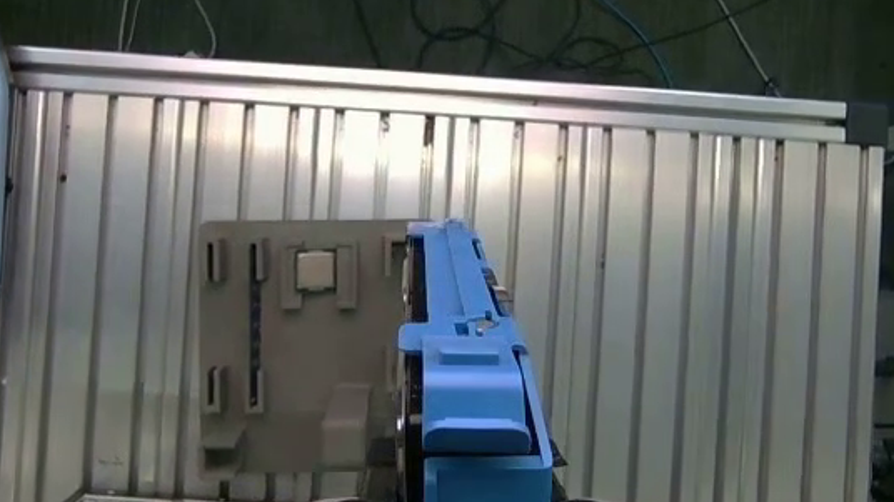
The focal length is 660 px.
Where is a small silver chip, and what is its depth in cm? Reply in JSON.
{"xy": [314, 269], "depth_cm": 56.4}
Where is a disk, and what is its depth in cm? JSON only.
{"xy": [461, 356], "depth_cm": 11.6}
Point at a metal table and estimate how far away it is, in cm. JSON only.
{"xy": [686, 304], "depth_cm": 59.4}
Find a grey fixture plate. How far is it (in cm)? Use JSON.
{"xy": [304, 339], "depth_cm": 57.0}
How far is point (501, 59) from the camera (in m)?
1.45
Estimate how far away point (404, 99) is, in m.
0.59
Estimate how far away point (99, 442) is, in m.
0.57
